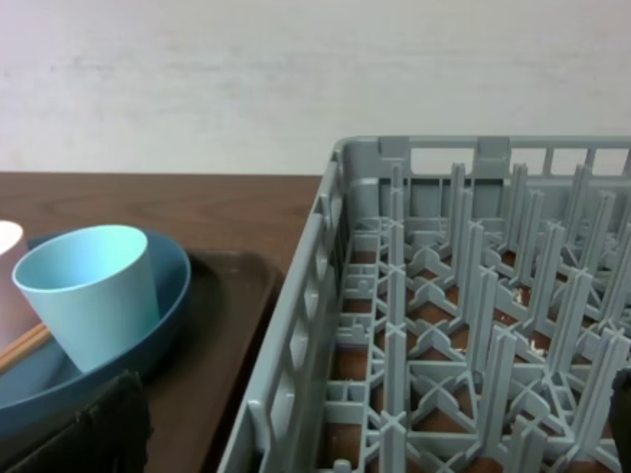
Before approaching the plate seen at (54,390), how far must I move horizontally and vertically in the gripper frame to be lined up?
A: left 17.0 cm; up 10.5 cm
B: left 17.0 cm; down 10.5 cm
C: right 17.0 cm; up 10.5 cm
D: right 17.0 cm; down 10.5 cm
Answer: B
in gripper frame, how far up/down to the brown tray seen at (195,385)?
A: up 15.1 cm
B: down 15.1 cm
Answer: B
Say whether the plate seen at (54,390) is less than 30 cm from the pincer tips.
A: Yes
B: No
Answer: A
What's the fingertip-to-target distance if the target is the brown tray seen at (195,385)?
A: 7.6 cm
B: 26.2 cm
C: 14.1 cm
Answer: B
